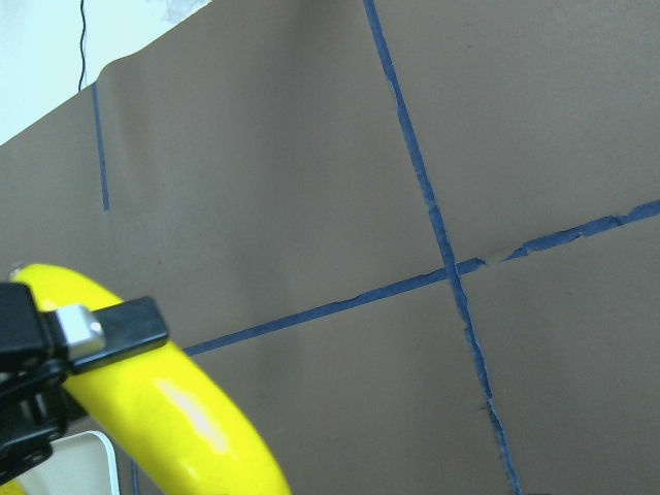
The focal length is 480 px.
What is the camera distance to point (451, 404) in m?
0.387

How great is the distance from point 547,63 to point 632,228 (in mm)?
150

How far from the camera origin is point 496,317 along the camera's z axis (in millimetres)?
380

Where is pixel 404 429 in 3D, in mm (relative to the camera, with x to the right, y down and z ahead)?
(62, 154, 401)

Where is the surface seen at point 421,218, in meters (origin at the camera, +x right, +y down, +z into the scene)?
(0.079, -0.025, 0.421)

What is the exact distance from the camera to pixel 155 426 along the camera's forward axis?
0.187 meters

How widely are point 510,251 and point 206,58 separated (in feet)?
1.368

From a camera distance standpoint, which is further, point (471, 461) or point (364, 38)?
point (364, 38)

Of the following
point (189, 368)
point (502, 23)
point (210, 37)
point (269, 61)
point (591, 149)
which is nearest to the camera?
point (189, 368)

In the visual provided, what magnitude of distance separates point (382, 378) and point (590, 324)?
0.171 meters

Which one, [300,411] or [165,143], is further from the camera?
[165,143]

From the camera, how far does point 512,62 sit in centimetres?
40.4

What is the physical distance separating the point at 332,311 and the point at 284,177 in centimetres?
14.9

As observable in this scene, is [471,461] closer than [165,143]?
Yes

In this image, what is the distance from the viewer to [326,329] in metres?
0.448

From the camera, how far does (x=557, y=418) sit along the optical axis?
351 millimetres

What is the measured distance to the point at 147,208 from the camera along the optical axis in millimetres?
581

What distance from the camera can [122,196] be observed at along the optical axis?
1.986 feet

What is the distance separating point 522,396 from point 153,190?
18.13 inches

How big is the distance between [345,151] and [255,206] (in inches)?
4.55

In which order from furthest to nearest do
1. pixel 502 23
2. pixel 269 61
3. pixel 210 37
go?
1. pixel 210 37
2. pixel 269 61
3. pixel 502 23

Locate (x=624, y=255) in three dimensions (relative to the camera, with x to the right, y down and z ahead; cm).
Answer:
(21.4, 0.7, 34.7)

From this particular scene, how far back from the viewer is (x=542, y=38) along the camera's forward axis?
395mm
